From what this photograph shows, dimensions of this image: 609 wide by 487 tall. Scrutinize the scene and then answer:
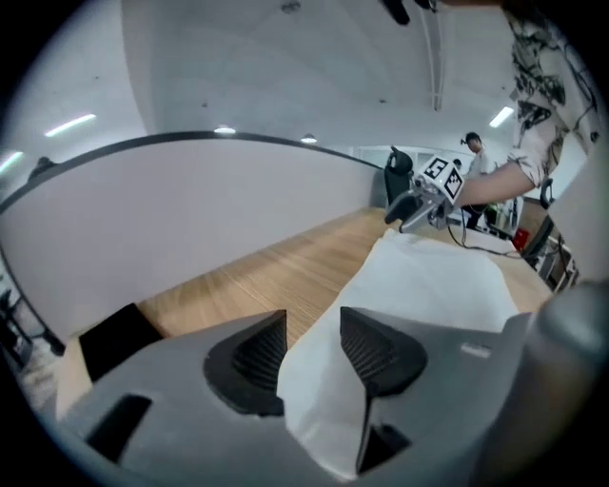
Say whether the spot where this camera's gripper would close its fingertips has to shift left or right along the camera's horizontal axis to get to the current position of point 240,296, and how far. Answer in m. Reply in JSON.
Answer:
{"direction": "left", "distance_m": 0.112}

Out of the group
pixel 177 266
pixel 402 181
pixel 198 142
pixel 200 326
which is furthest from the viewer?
pixel 402 181

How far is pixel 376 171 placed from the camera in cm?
80.0

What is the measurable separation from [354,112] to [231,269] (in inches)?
230.33

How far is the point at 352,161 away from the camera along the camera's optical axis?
1.791ft

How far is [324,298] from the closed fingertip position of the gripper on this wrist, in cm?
9.6

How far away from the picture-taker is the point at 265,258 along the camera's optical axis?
29.8 cm

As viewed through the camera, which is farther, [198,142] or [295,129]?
[295,129]

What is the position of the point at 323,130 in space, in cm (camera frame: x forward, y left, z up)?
(481.4, -55.1, 429.5)

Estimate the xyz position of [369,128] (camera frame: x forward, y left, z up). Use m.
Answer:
(4.091, -2.137, 3.934)

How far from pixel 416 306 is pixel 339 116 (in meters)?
6.00

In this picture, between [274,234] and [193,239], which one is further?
[274,234]

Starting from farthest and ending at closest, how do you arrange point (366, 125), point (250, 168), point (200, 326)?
point (366, 125) > point (250, 168) > point (200, 326)

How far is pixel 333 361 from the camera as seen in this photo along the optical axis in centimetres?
10.8

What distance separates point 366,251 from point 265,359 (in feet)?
1.00

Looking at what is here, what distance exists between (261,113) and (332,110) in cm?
241.0

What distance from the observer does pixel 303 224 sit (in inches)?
16.66

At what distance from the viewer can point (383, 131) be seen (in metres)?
3.96

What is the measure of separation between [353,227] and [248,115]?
560.2cm

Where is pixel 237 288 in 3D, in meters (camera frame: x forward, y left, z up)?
(0.213, 0.116, -0.079)

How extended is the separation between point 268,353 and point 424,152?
669.3cm

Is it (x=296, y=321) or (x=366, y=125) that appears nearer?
(x=296, y=321)

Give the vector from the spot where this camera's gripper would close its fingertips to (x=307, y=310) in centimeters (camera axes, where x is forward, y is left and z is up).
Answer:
(7.0, 0.9, -4.0)

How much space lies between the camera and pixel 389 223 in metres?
0.33

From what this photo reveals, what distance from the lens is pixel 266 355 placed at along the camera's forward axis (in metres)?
0.07

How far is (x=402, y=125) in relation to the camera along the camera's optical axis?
3469mm

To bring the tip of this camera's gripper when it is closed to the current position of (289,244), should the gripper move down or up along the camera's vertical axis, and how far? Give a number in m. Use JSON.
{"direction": "up", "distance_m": 0.042}
